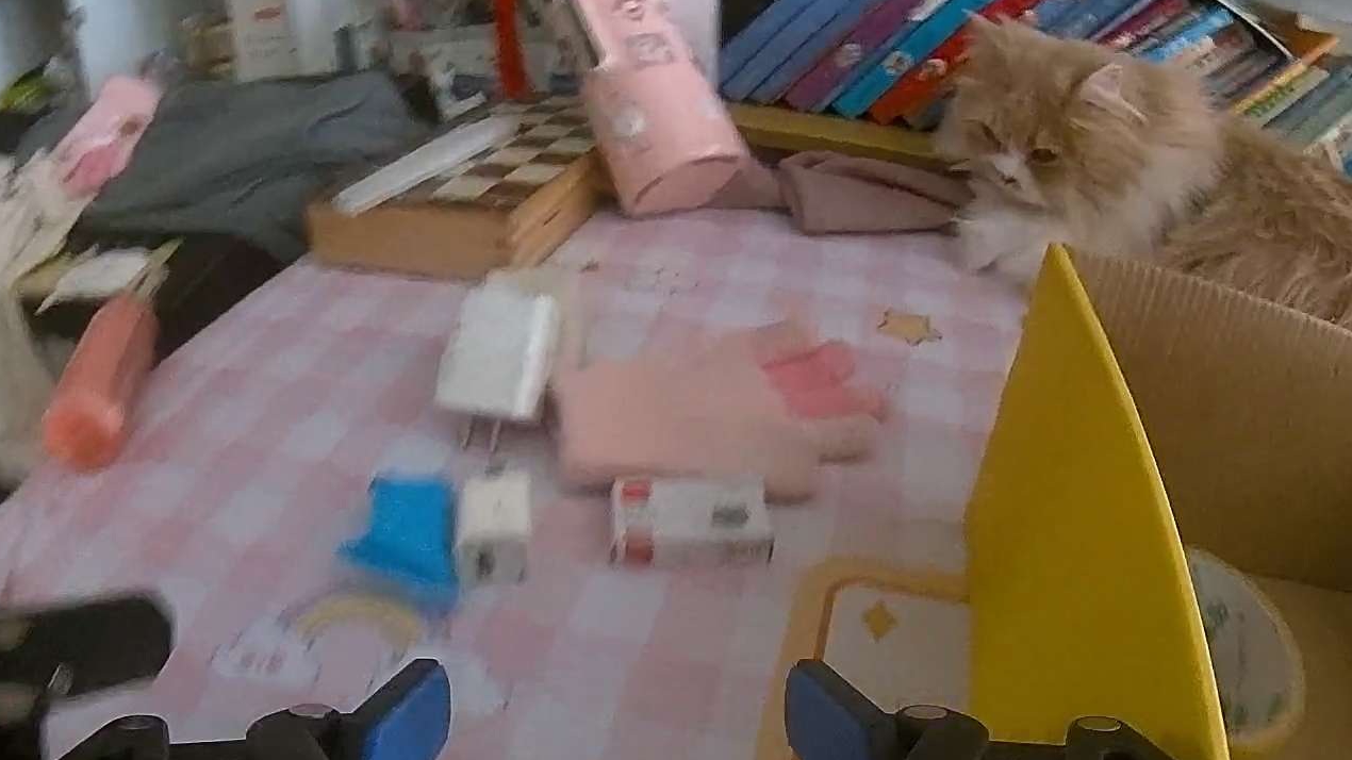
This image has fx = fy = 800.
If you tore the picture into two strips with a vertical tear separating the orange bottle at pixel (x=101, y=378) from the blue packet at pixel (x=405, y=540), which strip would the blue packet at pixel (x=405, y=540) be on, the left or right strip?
right
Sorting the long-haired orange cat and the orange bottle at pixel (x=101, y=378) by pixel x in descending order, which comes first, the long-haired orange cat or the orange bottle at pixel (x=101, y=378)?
the long-haired orange cat
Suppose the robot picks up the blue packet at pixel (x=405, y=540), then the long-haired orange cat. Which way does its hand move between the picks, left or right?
right
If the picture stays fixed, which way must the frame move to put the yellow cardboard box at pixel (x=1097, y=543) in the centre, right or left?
right
